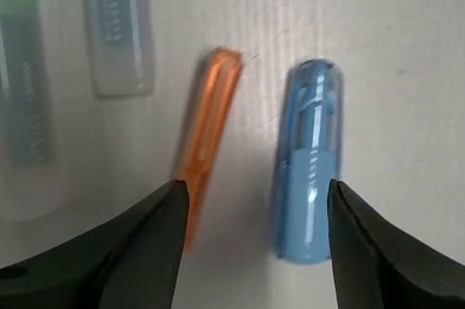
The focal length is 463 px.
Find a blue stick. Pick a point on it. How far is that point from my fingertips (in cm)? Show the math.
Where the fingertips would meet: at (256, 192), depth ≈ 14.9 cm
Blue stick: at (308, 163), depth ≈ 18.8 cm
Ahead = object depth − fingertip depth = 18.8 − 14.9 = 3.9 cm
Right of the fingertips ≈ 1.9 cm
Down from the fingertips ≈ -0.7 cm
Distance = √(ahead² + right² + down²) = √(3.9² + 1.9² + (-0.7)²) = 4.4 cm
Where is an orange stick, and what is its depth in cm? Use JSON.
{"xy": [205, 139], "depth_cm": 17.2}
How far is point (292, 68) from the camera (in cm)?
19.7
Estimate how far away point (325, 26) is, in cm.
19.8
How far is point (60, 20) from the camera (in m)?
0.179
